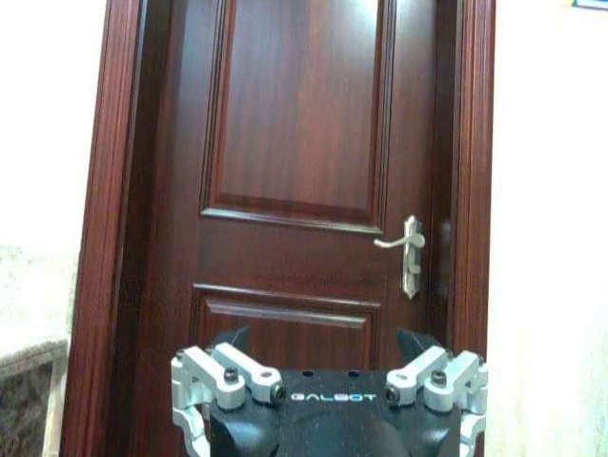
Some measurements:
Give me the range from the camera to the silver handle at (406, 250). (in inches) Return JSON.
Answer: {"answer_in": 28.4}
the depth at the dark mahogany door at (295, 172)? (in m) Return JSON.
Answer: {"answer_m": 0.745}
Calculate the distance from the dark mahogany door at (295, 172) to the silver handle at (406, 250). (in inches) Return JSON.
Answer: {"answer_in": 11.7}
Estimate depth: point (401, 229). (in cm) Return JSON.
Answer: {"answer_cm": 73.7}
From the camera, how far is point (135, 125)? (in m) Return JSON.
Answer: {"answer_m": 0.654}
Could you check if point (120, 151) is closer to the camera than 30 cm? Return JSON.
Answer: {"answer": false}
